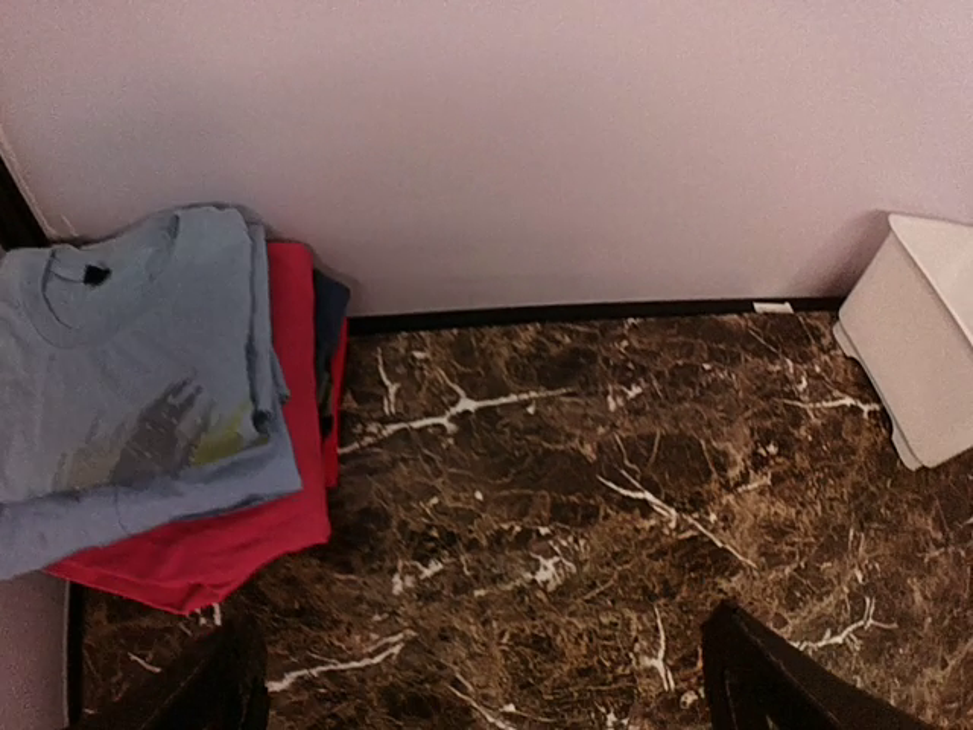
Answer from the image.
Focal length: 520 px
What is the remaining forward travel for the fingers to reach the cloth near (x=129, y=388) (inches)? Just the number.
7.3
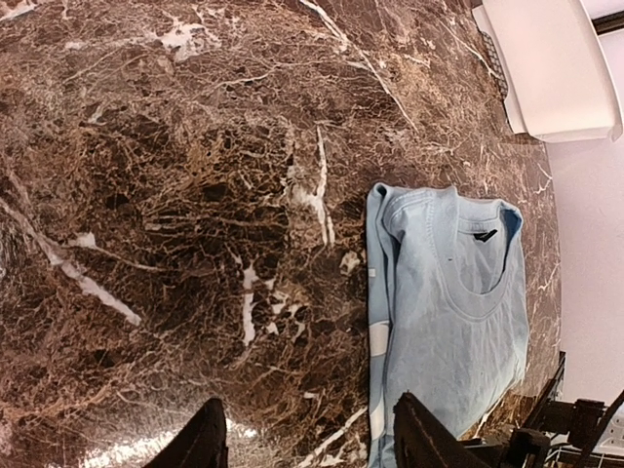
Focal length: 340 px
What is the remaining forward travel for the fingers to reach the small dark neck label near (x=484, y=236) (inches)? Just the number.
6.9
